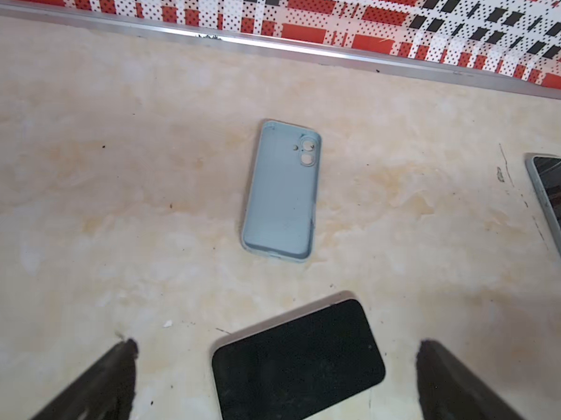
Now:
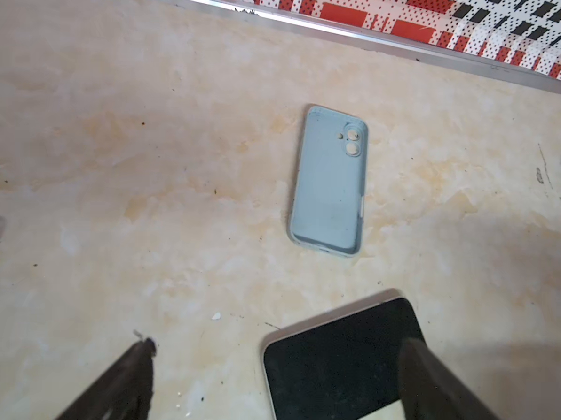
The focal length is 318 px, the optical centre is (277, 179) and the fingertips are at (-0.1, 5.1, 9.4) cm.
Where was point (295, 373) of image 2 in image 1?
[243, 376]
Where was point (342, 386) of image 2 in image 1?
[289, 387]
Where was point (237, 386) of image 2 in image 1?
[186, 390]
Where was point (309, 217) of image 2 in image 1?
[261, 226]
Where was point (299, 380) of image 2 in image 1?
[247, 382]
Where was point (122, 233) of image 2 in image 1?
[79, 249]
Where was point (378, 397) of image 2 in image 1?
[325, 397]
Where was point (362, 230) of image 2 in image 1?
[314, 236]
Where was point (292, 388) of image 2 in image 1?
[239, 390]
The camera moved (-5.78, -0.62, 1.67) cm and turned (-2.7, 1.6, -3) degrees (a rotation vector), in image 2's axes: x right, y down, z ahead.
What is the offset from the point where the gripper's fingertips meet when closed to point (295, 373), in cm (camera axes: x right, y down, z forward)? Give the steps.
Match in image 1: (243, 376)
Lens distortion: small
With the camera's turn undone = (243, 376) rotated by (2.7, -1.6, 3) degrees = (225, 354)
Parallax in x = 225 - 295 = -70 px
Pixels from centre = 225 - 277 = -52 px
Depth = (focal length · move right - pixels from centre · move ahead) / parallax = (318 · (-5.78) - (-52) · 1.67) / (-70) = (-1838.04 - (-86.84)) / (-70) = -1751.2 / (-70) = 25.0 cm
Right of the camera ≈ 1.4 cm
Down from the camera ≈ 14.3 cm
From the fingertips = (right, down, depth) - fingertips = (1.4, 14.3, 25.0) - (-0.1, 5.1, 9.4) = (1.5, 9.2, 15.6) cm
Is that point where the fingertips would close? no
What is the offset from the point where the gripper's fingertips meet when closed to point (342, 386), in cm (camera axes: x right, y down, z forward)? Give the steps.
Match in image 1: (289, 387)
Lens distortion: small
With the camera's turn undone = (289, 387) rotated by (2.7, -1.6, 3) degrees = (270, 366)
Parallax in x = 270 - 342 = -72 px
Pixels from centre = 270 - 277 = -7 px
Depth = (focal length · move right - pixels from centre · move ahead) / parallax = (318 · (-5.78) - (-7) · 1.67) / (-72) = (-1838.04 - (-11.69)) / (-72) = -1826.35 / (-72) = 25.4 cm
Right of the camera ≈ 5.2 cm
Down from the camera ≈ 15.5 cm
From the fingertips = (right, down, depth) - fingertips = (5.2, 15.5, 25.4) - (-0.1, 5.1, 9.4) = (5.3, 10.4, 16.0) cm
Is that point where the fingertips would close? no
